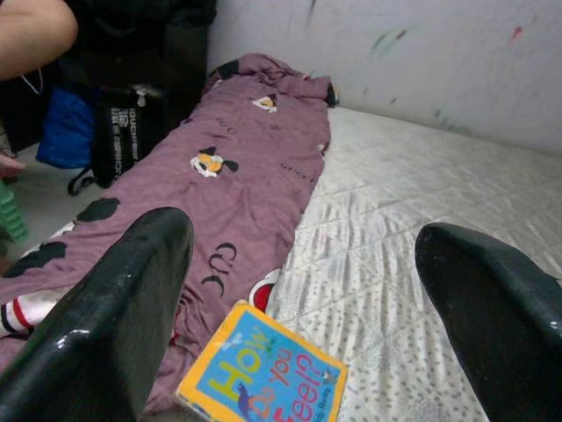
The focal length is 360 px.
What distance separates the spot at 437,213 from the spot at 421,171, in cm?
My estimate is 22.4 centimeters.

Can you tell me which is farther away, the spot at 107,164 or the spot at 437,213?
The spot at 107,164 is deeper.

Give me the range from the camera to the spot at 421,171. (in cm)
About 107.0 centimeters.

